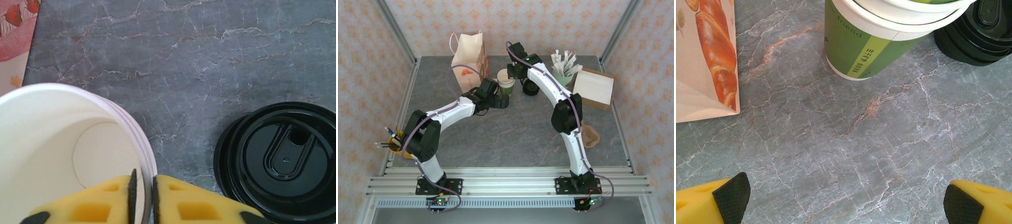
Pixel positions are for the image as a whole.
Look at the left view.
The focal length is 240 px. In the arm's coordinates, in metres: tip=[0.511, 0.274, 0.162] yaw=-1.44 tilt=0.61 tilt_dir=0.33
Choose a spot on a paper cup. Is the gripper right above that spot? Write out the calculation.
Paper cup: pixel (19, 152)
Going straight down, the gripper lands at: (144, 185)
Offset right in the image ≈ -0.073 m
Offset up in the image ≈ 0.009 m
Image right, in the arm's axes = (cos(yaw), sin(yaw)) = (cos(-1.44), sin(-1.44)) = (0.130, -0.991)
Image up, in the arm's axes = (-sin(yaw), cos(yaw)) = (0.991, 0.130)
Move = offset right * image right + offset up * image up = -0.073 * (0.130, -0.991) + 0.009 * (0.991, 0.130) = (-0.001, 0.074) m
Goal = tip + move = (0.511, 0.274) + (-0.001, 0.074) = (0.510, 0.348) m
Length of the move = sqrt((-0.001)^2 + 0.074^2) = 0.074 m
Lined up (within 0.02 m)? 0.074 >= 0.02, so no
